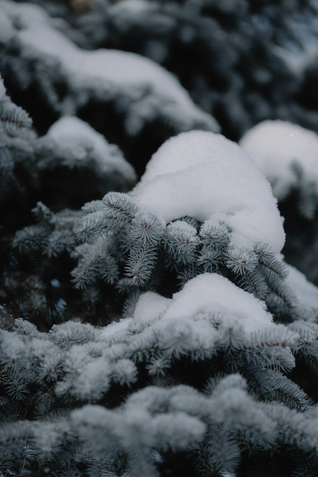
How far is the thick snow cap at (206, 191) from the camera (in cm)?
134.7
